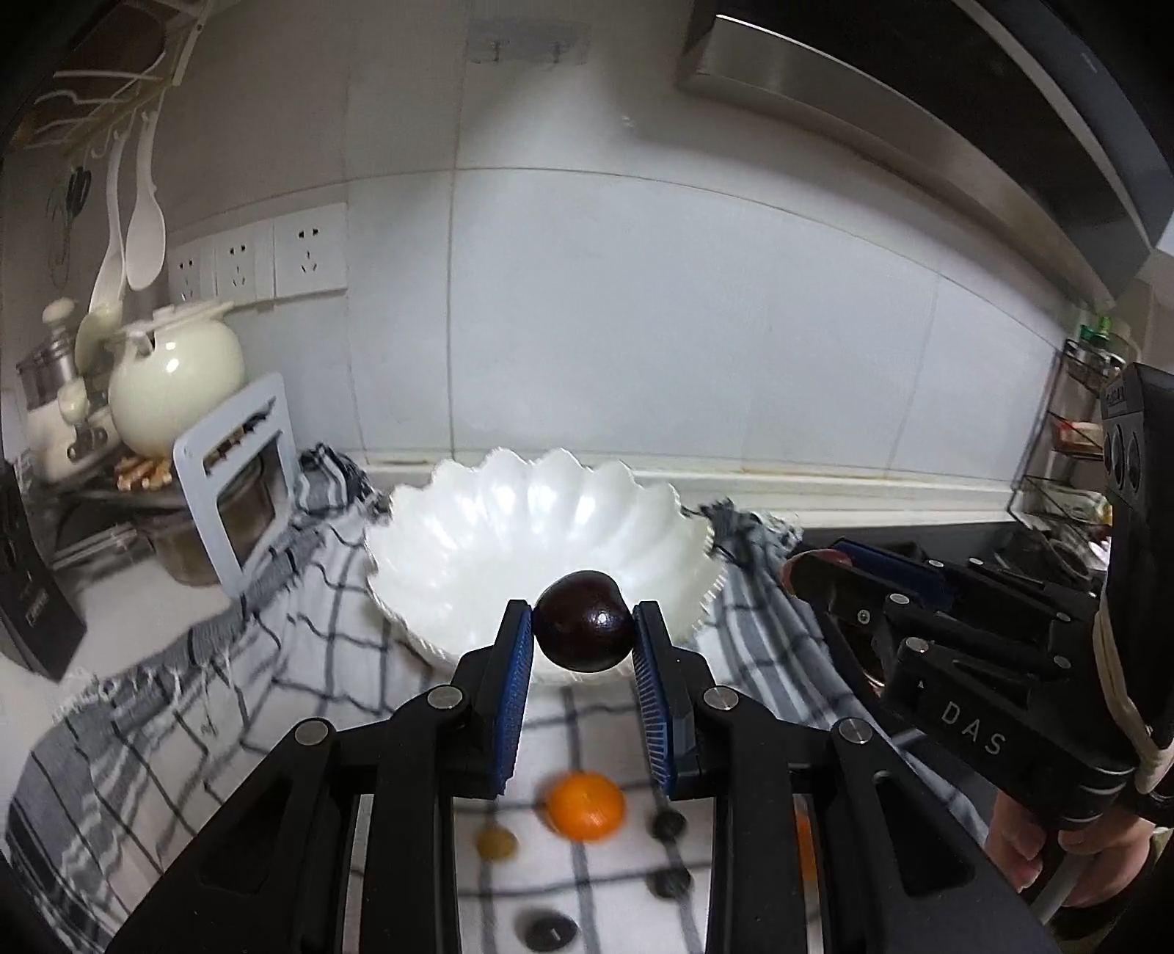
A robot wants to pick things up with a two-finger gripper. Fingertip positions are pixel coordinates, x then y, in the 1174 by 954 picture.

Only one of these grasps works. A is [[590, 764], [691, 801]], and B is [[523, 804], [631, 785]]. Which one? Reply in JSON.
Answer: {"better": "B", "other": "slips"}

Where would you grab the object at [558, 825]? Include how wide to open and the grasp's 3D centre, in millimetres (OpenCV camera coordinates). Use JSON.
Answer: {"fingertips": [[531, 798], [638, 826]], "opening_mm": 66, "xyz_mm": [2, 184, 218]}

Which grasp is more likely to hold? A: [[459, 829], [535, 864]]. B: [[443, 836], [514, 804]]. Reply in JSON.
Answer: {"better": "A", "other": "slips"}

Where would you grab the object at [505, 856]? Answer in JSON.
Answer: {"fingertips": [[460, 855], [534, 838]]}

